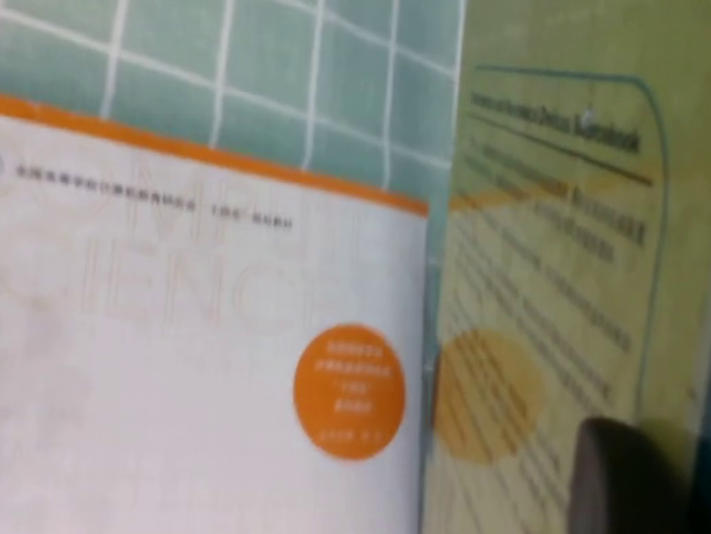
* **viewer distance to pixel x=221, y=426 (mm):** 268
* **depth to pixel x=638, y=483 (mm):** 94
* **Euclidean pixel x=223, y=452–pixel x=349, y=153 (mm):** 130
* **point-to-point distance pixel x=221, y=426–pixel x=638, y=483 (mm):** 192
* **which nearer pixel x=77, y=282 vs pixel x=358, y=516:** pixel x=77, y=282
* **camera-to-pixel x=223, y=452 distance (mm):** 267
